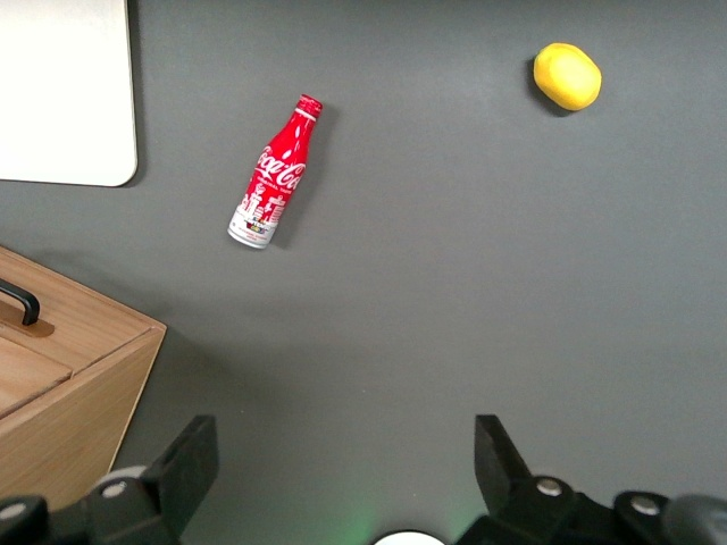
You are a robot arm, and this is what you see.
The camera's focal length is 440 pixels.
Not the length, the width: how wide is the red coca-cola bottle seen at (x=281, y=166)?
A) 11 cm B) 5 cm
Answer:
B
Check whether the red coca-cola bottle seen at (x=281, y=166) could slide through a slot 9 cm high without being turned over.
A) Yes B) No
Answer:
A
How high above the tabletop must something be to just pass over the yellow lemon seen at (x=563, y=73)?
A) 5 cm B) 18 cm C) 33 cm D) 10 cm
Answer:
A
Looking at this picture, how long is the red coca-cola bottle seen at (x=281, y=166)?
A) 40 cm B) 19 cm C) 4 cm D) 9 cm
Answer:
B
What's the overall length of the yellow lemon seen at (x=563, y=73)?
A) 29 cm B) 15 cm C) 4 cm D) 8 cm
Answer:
D
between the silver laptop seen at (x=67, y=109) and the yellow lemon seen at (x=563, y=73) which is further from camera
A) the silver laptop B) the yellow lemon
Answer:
A
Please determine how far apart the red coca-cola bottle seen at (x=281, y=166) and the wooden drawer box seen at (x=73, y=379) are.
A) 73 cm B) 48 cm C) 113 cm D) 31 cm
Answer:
D
